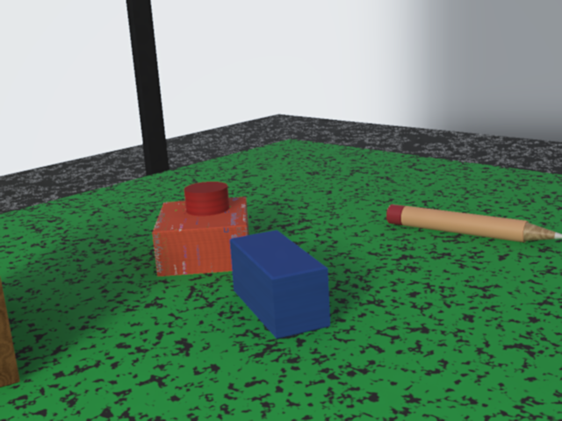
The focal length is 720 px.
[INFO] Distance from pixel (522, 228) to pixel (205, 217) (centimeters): 21 centimetres
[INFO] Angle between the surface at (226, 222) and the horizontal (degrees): 1 degree
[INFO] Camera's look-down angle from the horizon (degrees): 17 degrees
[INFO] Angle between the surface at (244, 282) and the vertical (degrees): 0 degrees
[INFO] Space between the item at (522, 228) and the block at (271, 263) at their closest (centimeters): 13 centimetres
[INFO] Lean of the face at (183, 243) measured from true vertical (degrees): 0 degrees
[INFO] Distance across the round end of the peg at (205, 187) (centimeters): 3 centimetres
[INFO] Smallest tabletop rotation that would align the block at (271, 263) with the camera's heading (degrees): 21 degrees
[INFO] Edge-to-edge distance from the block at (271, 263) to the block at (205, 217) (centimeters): 3 centimetres
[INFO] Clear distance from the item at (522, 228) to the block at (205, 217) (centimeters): 10 centimetres
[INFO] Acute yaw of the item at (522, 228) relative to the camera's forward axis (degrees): 54 degrees
